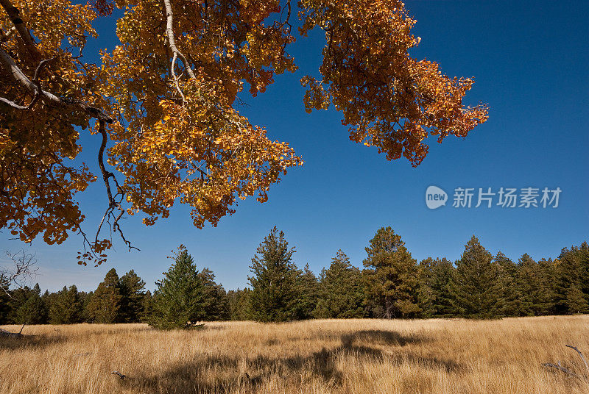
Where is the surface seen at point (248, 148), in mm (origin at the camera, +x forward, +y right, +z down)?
(3291, -574, -602)

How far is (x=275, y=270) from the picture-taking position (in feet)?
66.1

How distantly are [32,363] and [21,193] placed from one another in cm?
489

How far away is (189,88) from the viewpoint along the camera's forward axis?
3459 millimetres

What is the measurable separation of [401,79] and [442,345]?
30.6ft

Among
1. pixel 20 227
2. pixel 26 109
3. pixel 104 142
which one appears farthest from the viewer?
pixel 20 227

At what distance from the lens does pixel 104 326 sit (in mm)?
21109

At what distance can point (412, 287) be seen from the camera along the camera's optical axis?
3038 centimetres

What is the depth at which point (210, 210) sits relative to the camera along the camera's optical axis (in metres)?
4.02

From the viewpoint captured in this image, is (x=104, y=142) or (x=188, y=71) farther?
(x=188, y=71)

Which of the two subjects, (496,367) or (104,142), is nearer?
(104,142)

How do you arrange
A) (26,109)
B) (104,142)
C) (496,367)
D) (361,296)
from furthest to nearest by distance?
(361,296)
(496,367)
(104,142)
(26,109)

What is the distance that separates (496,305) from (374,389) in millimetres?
30658

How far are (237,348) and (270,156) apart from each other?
780cm

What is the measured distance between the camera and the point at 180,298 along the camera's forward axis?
17.1 metres

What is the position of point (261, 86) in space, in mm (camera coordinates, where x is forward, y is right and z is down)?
(5914, -734, -2484)

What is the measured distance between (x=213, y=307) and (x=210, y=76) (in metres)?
36.4

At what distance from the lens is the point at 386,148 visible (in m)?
5.54

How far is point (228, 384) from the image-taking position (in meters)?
4.40

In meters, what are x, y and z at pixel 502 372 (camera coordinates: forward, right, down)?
(5.39, 4.25, 3.59)

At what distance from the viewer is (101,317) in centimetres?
3262

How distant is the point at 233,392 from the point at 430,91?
5.82 meters

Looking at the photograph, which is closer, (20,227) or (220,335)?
(20,227)
